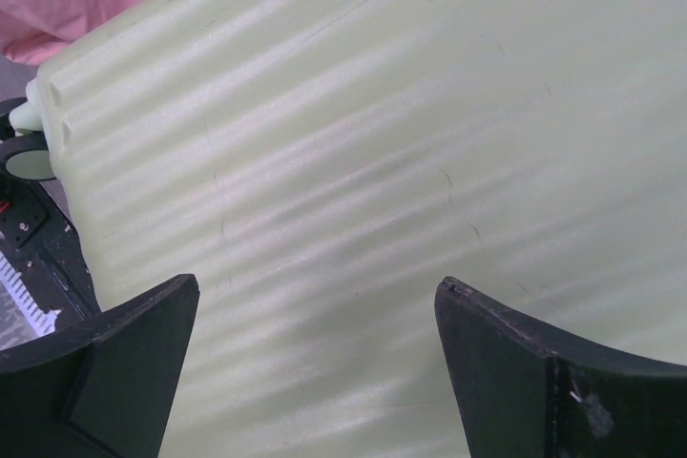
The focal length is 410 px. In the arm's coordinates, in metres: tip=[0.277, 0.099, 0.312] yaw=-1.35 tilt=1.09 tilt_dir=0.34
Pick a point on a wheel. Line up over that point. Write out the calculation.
Wheel: at (21, 153)
Spot straight below the gripper: (345, 295)
Offset right in the image ≈ -0.253 m
Offset up in the image ≈ 0.111 m
Image right, in the arm's axes = (cos(yaw), sin(yaw)) = (cos(-1.35), sin(-1.35)) = (0.219, -0.976)
Image up, in the arm's axes = (-sin(yaw), cos(yaw)) = (0.976, 0.219)
Move = offset right × image right + offset up × image up = -0.253 × (0.219, -0.976) + 0.111 × (0.976, 0.219) = (0.053, 0.271) m
Goal = tip + move = (0.277, 0.099) + (0.053, 0.271) = (0.330, 0.370) m
Length of the move = √(0.053² + 0.271²) = 0.276 m
Lined up to begin with (within 0.02 m)? 0.276 ≥ 0.02, so no
